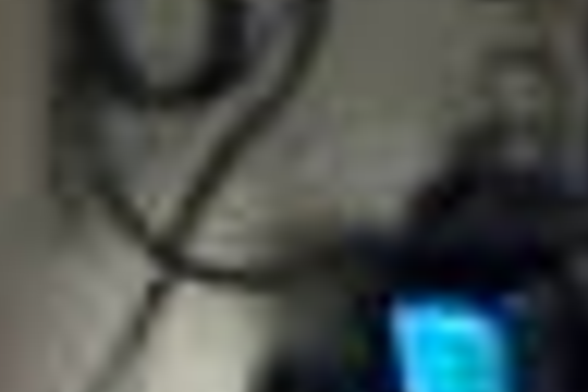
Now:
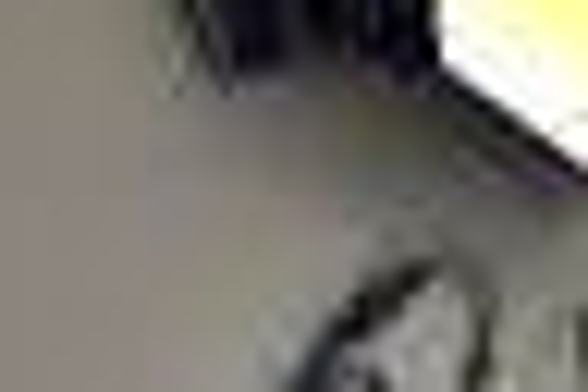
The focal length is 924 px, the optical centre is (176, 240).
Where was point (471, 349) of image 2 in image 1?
out of view
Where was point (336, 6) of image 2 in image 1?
out of view
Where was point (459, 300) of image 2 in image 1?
out of view
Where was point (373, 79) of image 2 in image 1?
out of view
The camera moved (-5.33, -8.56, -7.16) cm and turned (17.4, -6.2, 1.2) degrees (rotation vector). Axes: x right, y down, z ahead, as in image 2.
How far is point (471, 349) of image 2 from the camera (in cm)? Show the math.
In image 1: out of view, so can't triangulate
Depth by eye: about 52.7 cm
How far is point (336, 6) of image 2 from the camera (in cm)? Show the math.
In image 1: out of view, so can't triangulate
Depth by eye: about 49.2 cm
